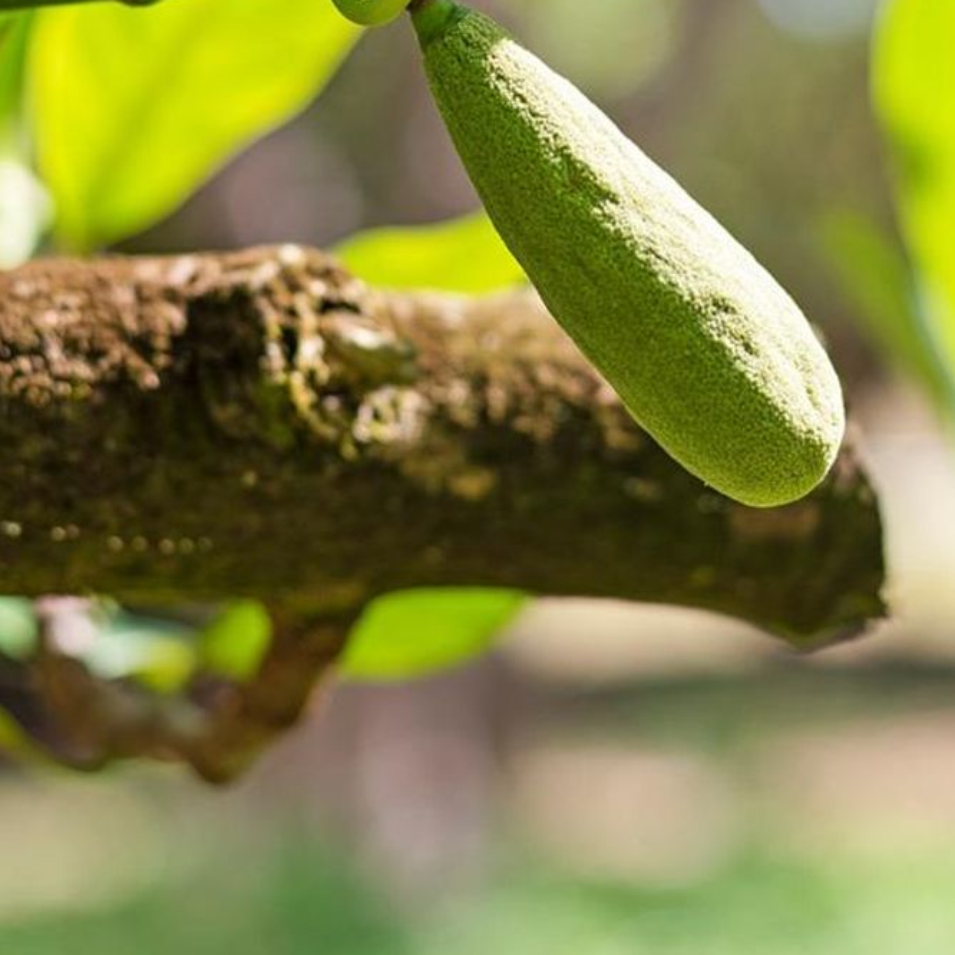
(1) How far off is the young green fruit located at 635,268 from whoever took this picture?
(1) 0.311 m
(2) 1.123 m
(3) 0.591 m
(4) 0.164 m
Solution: (1)
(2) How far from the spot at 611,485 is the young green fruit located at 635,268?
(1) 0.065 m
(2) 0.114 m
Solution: (2)
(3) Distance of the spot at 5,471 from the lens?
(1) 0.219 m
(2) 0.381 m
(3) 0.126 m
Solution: (2)
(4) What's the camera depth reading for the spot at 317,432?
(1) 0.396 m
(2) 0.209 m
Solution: (1)
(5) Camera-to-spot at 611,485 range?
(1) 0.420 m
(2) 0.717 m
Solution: (1)
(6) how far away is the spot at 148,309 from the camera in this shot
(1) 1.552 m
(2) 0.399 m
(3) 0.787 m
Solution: (2)
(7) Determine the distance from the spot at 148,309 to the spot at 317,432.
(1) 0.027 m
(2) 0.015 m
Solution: (1)
